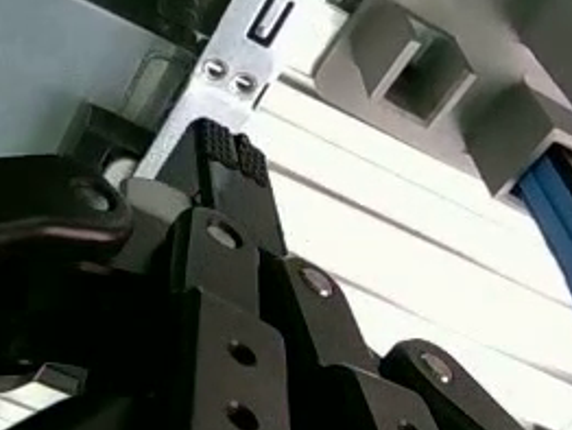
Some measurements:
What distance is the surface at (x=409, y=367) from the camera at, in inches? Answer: Around 4.8 in.
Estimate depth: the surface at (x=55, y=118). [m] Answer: Around 0.205 m.
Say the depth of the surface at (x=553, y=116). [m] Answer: Around 0.359 m.
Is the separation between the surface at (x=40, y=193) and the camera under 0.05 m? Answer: No.
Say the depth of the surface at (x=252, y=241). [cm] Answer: Around 12.7 cm.
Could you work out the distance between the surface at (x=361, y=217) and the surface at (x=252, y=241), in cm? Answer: Around 29.5 cm.
